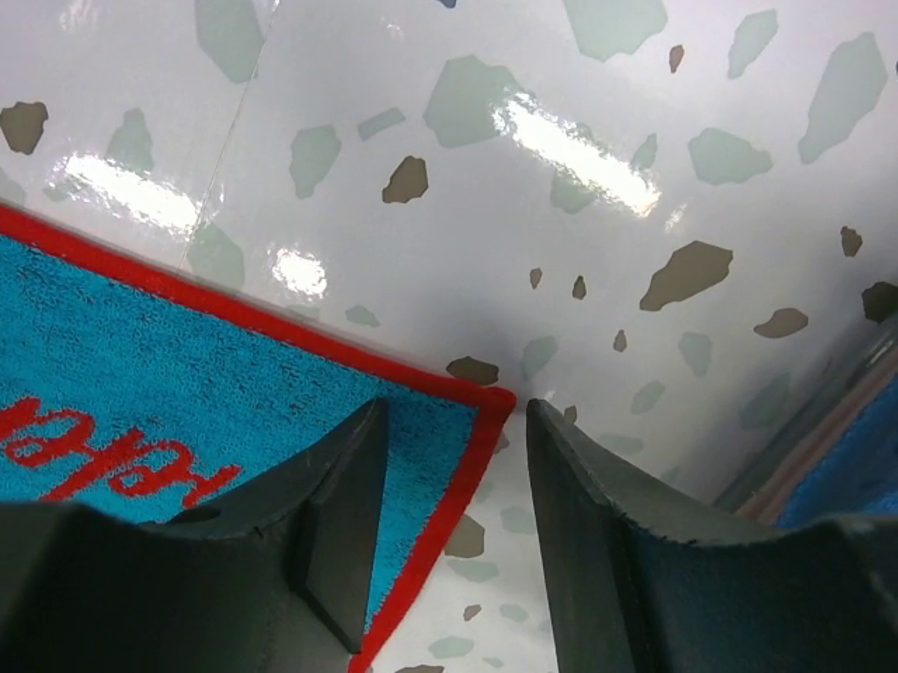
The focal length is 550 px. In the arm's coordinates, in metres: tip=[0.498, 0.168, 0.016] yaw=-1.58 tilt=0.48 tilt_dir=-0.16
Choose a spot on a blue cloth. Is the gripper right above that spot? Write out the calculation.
Blue cloth: pixel (91, 344)
Where the gripper would land: (454, 408)
Error right in the image ≈ -0.091 m
Error up in the image ≈ 0.022 m
Image right, in the arm's axes = (cos(yaw), sin(yaw)) = (cos(-1.58), sin(-1.58)) = (-0.009, -1.000)
Image up, in the arm's axes = (-sin(yaw), cos(yaw)) = (1.000, -0.009)
Move = error right * image right + error up * image up = -0.091 * (-0.009, -1.000) + 0.022 * (1.000, -0.009) = (0.023, 0.091) m
Target = tip + move = (0.498, 0.168) + (0.023, 0.091) = (0.521, 0.259) m
Length of the move = sqrt(0.023^2 + 0.091^2) = 0.094 m
Lined up (within 0.02 m)? 0.094 >= 0.02, so no
